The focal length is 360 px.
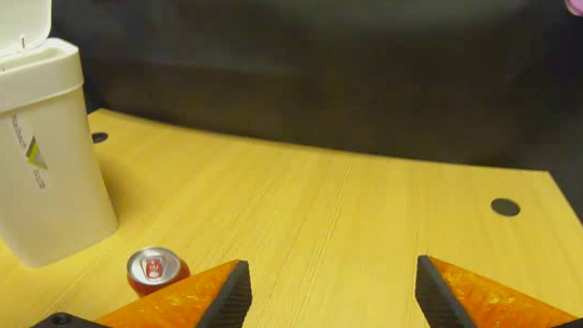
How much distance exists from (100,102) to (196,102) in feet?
1.060

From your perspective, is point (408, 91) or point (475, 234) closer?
point (475, 234)

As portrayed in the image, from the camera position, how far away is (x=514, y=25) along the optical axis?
432mm

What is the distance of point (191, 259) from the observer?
1.424 feet

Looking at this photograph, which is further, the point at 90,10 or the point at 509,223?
the point at 90,10

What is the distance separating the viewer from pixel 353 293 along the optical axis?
392 millimetres

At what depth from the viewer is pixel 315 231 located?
498mm

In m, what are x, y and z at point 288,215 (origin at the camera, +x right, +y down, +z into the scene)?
(-0.006, 0.091, 0.528)

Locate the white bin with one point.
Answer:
(21,155)

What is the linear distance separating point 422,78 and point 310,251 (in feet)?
1.212

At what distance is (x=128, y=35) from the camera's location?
646 mm

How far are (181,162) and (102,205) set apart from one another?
0.234 m

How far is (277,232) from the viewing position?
49.4 centimetres

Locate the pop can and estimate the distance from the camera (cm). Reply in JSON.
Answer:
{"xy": [155, 269], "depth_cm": 28.6}

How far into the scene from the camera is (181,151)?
2.260 feet

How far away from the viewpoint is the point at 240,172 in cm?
63.1

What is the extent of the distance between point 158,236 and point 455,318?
1.473ft

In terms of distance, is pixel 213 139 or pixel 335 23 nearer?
pixel 335 23

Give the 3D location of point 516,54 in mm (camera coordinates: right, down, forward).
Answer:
(375, -197, 463)

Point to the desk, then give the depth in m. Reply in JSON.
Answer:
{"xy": [378, 209], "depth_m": 0.544}
